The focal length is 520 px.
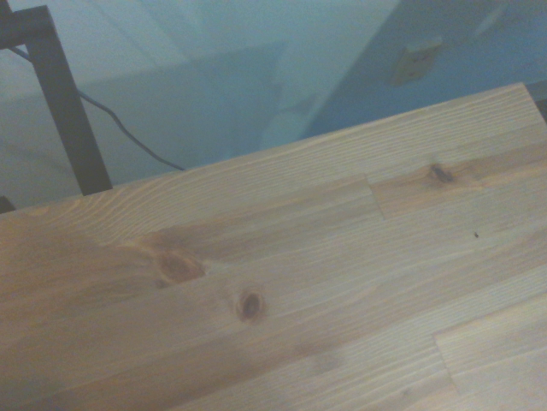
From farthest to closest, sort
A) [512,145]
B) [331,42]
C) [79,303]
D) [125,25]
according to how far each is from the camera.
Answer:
[331,42], [125,25], [512,145], [79,303]

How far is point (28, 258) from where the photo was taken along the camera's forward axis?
37.6cm

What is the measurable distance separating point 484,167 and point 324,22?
0.41m

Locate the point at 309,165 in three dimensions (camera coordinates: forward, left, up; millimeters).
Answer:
(423, -32, 38)

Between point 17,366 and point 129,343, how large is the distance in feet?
0.24

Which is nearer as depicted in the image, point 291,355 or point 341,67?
point 291,355

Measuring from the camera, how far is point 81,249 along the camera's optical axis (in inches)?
15.03

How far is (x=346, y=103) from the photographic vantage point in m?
1.02

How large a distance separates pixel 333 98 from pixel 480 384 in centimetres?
69.4

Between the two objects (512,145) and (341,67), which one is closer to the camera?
(512,145)

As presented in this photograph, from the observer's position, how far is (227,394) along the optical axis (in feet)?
1.17

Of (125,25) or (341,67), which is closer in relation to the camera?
(125,25)

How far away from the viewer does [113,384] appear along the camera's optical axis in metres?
0.35

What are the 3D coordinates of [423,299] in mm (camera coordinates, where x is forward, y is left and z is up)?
(392, -115, -66)

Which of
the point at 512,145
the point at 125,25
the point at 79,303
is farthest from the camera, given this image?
the point at 125,25

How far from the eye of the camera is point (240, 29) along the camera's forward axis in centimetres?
69.9

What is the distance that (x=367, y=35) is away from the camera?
0.82 meters

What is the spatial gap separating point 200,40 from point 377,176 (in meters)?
0.38

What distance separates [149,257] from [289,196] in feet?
0.38

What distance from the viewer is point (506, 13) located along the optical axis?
0.91m

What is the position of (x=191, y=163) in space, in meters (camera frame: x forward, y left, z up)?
(1.033, 0.160, 0.095)

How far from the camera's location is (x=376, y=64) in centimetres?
91.6

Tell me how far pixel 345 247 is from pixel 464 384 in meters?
0.13
